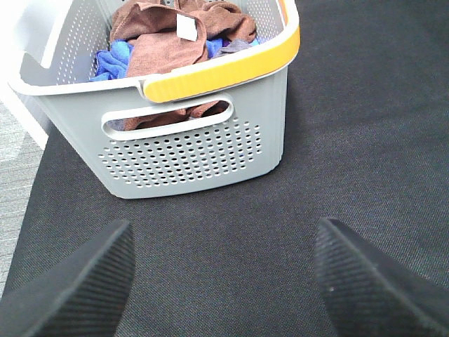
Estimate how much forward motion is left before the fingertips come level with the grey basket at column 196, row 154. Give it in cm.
24.7 cm along the approach axis.
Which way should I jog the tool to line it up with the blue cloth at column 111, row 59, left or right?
My answer: left.
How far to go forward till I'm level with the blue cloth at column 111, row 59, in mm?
It's 405 mm.
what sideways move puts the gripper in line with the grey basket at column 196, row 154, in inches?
1.0 in to the left, approximately.
